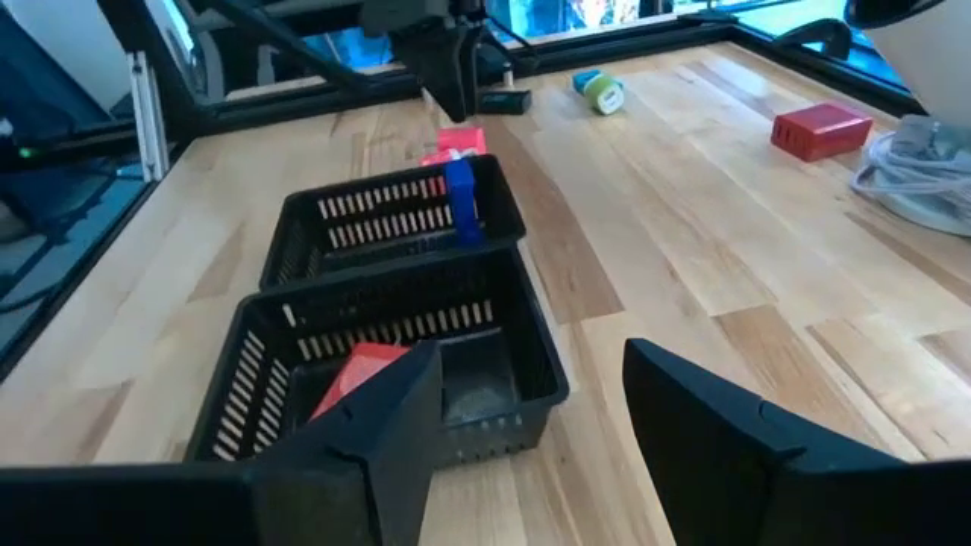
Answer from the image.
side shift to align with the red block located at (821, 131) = 0.25 meters right.
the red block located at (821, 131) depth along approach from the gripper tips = 0.31 meters.
